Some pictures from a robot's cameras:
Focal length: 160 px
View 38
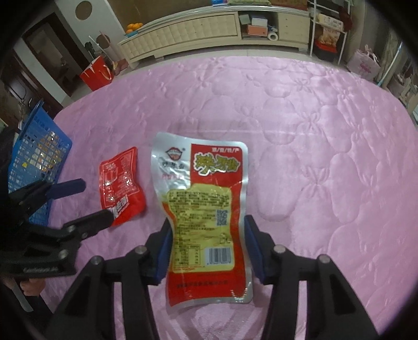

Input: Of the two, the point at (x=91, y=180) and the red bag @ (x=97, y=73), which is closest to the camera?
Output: The point at (x=91, y=180).
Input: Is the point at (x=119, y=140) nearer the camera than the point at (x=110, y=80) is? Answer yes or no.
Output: Yes.
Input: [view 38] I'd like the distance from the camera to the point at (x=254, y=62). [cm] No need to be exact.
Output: 21 cm.
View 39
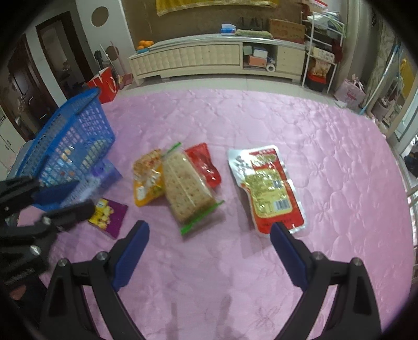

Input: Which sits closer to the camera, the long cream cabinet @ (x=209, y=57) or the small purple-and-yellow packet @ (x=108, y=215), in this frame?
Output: The small purple-and-yellow packet.
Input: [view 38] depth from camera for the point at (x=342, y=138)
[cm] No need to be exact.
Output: 13 cm.
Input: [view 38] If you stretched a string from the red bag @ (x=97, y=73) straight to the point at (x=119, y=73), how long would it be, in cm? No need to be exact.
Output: 34 cm.
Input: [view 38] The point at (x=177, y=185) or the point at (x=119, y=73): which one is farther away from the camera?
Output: The point at (x=119, y=73).
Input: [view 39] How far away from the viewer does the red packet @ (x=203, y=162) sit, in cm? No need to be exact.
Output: 24 cm.
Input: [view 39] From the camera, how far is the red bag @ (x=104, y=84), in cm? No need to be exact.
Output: 118 cm.
